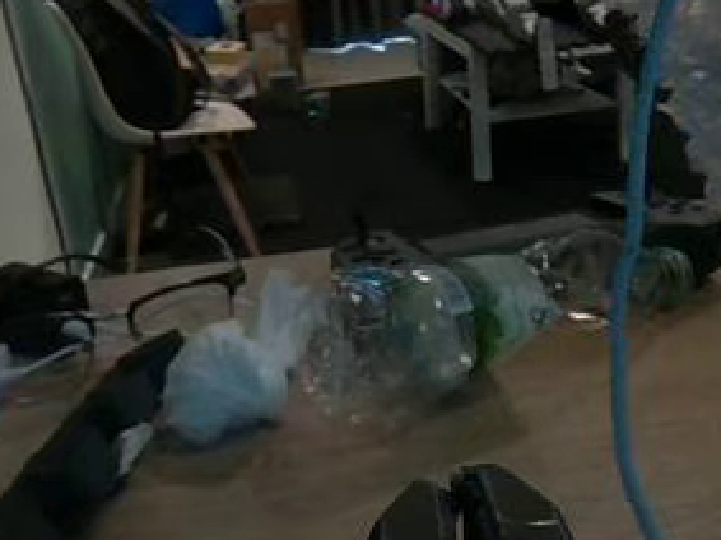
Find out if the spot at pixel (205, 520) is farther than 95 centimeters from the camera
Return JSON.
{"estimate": false}
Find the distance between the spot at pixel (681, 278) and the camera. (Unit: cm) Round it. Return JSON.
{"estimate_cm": 52}
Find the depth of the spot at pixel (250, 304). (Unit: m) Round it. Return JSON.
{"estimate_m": 0.52}
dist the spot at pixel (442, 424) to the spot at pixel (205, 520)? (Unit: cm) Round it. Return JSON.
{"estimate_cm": 11}
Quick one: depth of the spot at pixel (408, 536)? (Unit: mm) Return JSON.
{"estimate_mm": 90}
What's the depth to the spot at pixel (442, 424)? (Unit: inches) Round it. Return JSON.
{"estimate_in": 17}
